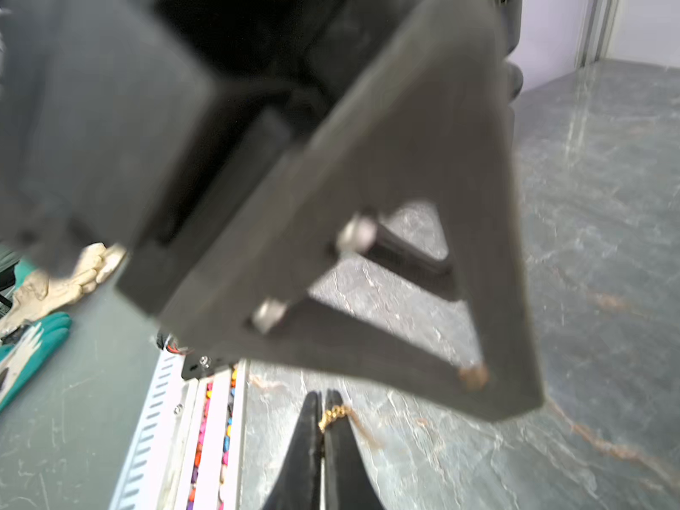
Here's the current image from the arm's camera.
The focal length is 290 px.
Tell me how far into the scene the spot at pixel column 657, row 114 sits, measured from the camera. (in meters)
The spot at pixel column 657, row 114 appears at a camera distance of 0.411 meters.

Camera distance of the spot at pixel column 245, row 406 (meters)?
The range from the camera to the spot at pixel column 245, row 406 is 0.288 meters.

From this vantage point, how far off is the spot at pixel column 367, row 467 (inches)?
Looking through the camera, the spot at pixel column 367, row 467 is about 8.9 inches away.

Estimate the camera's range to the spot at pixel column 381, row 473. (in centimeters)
The spot at pixel column 381, row 473 has a depth from the camera of 22.0 centimeters.

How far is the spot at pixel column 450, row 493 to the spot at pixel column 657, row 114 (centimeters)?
The spot at pixel column 450, row 493 and the spot at pixel column 657, row 114 sit about 52.0 centimeters from each other.

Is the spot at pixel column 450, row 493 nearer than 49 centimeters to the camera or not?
yes

